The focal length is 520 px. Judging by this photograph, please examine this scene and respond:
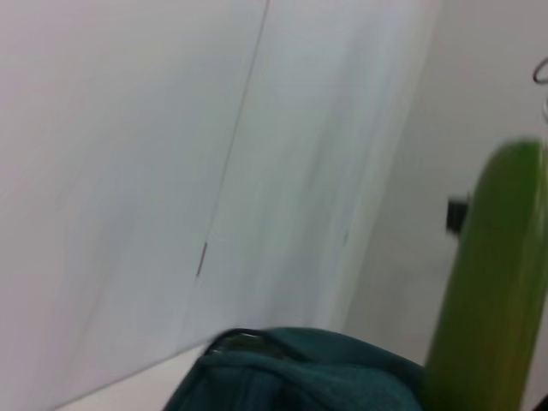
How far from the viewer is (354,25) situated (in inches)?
33.58

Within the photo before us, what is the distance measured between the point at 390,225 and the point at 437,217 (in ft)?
0.431

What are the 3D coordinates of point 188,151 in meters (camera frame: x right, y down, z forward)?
(-0.081, -0.057, 0.529)

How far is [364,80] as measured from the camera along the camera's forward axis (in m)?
1.003

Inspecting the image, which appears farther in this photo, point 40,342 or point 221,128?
point 221,128

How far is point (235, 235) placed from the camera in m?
0.689

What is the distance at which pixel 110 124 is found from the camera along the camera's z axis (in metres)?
0.416

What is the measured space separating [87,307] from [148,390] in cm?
13.5

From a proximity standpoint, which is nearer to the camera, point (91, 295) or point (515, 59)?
point (91, 295)

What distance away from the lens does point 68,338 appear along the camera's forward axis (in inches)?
17.80

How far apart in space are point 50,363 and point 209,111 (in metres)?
0.277

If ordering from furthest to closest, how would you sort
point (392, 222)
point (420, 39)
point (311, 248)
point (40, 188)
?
point (392, 222) > point (420, 39) > point (311, 248) > point (40, 188)

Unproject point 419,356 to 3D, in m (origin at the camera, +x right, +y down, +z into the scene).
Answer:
(0.438, 0.434, 1.531)

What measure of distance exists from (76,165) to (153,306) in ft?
0.699

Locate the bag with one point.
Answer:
(300, 377)

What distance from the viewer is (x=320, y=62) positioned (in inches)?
30.47

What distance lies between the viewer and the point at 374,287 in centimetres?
156.9

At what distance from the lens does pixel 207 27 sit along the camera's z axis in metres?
0.493
